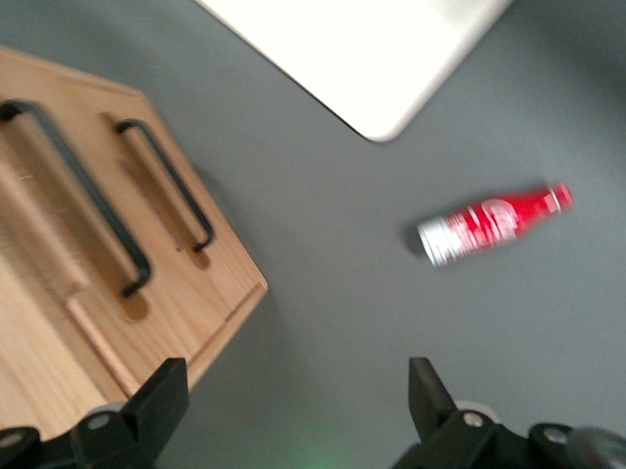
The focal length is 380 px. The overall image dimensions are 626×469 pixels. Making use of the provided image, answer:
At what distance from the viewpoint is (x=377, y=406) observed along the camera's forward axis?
0.60 meters

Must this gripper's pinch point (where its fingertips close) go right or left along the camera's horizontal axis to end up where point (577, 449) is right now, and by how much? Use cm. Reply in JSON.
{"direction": "right", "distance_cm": 6.8}

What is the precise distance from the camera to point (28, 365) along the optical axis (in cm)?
24.6

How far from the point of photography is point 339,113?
1.675ft

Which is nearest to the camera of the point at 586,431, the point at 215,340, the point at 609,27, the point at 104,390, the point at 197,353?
the point at 586,431

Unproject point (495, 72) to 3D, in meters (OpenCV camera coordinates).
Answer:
(0.227, -0.207, 0.476)

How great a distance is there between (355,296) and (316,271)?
0.07 metres

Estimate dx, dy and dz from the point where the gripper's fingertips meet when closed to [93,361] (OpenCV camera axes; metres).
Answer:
(-0.142, 0.032, 0.098)

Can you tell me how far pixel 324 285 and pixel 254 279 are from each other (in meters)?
0.10

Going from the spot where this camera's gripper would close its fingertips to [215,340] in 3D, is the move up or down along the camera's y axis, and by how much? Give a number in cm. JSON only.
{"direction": "down", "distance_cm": 5.5}

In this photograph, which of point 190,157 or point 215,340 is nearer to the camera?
point 215,340

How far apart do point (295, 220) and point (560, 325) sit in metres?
0.41

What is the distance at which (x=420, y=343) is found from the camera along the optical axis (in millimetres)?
569

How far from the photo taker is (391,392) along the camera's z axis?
23.31 inches

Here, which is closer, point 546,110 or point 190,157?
point 546,110

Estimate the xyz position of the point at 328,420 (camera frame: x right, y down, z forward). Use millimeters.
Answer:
(17, 307, 618)

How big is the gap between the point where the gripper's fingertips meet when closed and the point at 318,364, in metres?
0.47

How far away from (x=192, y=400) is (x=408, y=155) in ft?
1.75

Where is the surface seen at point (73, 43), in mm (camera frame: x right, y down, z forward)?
(-352, -277, 539)

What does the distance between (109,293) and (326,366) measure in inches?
15.43

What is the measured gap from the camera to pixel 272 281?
1.901ft

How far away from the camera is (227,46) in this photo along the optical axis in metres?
0.51

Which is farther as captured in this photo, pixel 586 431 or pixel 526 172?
pixel 526 172

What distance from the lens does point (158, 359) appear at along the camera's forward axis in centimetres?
29.9

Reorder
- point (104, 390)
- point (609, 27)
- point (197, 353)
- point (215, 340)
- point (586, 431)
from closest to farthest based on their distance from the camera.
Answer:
point (586, 431), point (104, 390), point (197, 353), point (215, 340), point (609, 27)

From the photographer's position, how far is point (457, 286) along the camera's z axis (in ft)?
1.78

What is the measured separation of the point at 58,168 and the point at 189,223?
0.17 meters
